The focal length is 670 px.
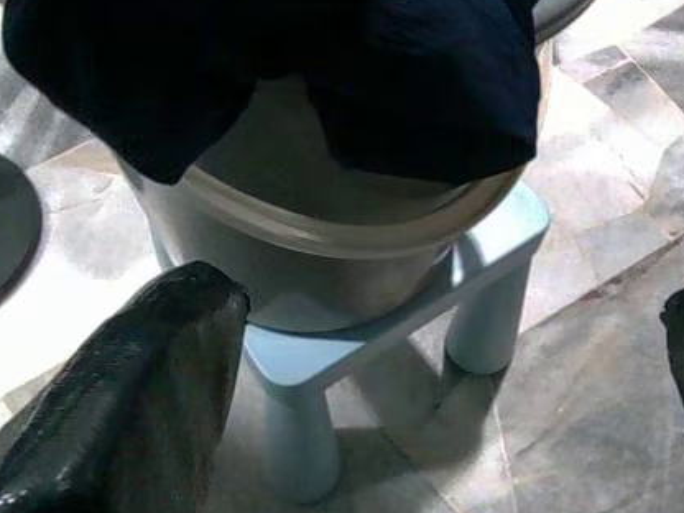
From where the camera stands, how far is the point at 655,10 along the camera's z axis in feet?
3.688

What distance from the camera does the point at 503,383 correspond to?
0.768 meters

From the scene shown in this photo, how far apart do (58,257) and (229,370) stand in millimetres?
818

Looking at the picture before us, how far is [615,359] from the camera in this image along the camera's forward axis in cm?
78.5

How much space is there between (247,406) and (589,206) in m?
0.529

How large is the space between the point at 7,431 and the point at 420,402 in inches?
28.23

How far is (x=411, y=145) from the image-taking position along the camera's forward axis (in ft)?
0.710

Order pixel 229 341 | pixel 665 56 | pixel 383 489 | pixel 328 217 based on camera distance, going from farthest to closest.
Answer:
pixel 665 56, pixel 383 489, pixel 328 217, pixel 229 341

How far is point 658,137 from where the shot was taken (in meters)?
0.975

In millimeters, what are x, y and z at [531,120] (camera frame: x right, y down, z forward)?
(61, -44, 213)

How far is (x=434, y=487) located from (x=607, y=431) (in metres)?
0.213

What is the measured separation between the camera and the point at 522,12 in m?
0.222

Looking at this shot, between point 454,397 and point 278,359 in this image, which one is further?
point 454,397

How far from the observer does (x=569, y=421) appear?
2.441ft

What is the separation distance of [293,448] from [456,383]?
0.245 meters

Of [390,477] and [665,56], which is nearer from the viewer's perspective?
[390,477]

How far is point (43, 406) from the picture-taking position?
66 millimetres

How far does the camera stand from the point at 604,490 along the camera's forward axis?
70.3cm

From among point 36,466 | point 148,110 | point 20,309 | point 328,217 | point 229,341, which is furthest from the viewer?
point 20,309

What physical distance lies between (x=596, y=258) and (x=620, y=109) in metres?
0.285

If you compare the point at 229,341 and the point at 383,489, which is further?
the point at 383,489

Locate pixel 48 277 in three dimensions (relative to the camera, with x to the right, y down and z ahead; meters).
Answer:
(-0.349, 0.026, 0.835)

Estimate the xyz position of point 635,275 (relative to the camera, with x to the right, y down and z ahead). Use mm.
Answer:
(387, 25, 849)
